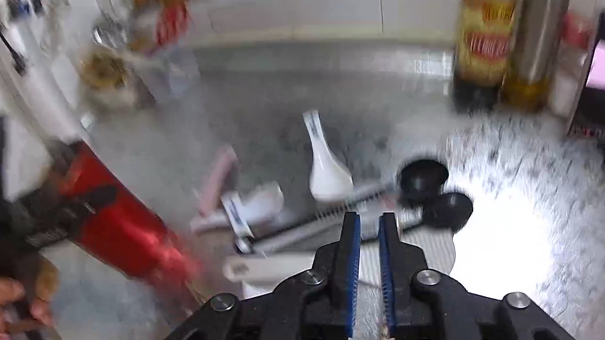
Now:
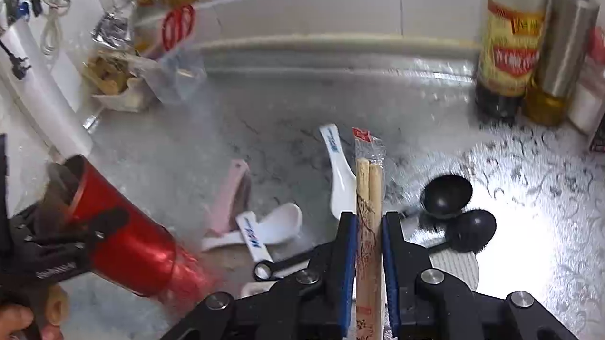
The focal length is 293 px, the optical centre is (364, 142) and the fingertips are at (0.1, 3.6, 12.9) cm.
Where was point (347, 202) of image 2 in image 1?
[326, 182]
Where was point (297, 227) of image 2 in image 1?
[279, 207]
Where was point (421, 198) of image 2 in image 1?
[398, 180]
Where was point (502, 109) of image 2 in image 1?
[479, 96]
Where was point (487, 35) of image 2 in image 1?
[461, 25]
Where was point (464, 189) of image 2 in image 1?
[440, 172]
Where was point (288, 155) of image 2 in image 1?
[275, 143]
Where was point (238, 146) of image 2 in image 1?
[228, 137]
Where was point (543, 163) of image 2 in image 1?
[520, 147]
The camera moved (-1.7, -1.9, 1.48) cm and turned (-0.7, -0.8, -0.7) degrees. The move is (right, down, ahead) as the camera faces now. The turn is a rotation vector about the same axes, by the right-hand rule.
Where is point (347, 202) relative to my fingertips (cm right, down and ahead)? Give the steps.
Same point in image 1: (326, 182)
Lens distortion: small
Without the rotation = (326, 182) rotated by (0.7, 0.8, 0.7) degrees = (330, 178)
Disparity in y = 178 − 202 = -24 px
Pixels from centre = 178 − 142 = 36 px
Depth = (focal length × move down − pixels from centre × move ahead) / disparity = (293 × (-1.9) − 36 × 1.48) / (-24) = (-556.7 − 53.28) / (-24) = -609.98 / (-24) = 25.4 cm
Right of the camera = (x − centre x) × depth / focal length = (347 − 364) × 25.4 / 293 = -1.5 cm
Down from the camera = (y − centre y) × depth / focal length = (202 − 142) × 25.4 / 293 = 5.2 cm
From the fingertips = (right, down, depth) − fingertips = (-1.5, 5.2, 25.4) − (0.1, 3.6, 12.9) = (-1.6, 1.6, 12.5) cm
Would closing now pinch that exact spot? no
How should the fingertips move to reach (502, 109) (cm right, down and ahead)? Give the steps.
Same point in image 1: (479, 96)
Lens distortion: too large to triangulate
Depth by eye ≈ 32.2 cm
Right of the camera ≈ 16.6 cm
Down from the camera ≈ -3.9 cm
From the fingertips = (right, down, depth) − fingertips = (16.6, -3.9, 32.2) − (0.1, 3.6, 12.9) = (16.5, -7.5, 19.3) cm
Would closing now pinch that exact spot? no
